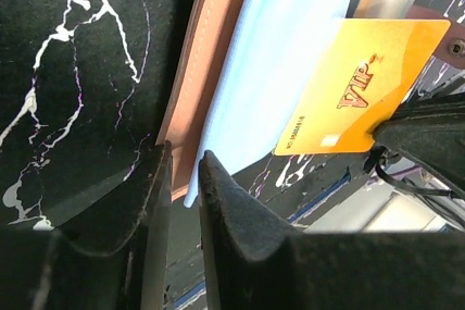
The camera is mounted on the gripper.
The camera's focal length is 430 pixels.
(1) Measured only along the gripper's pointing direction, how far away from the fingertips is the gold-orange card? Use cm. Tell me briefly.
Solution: 4.8 centimetres more.
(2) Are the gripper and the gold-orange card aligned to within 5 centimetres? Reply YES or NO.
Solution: NO
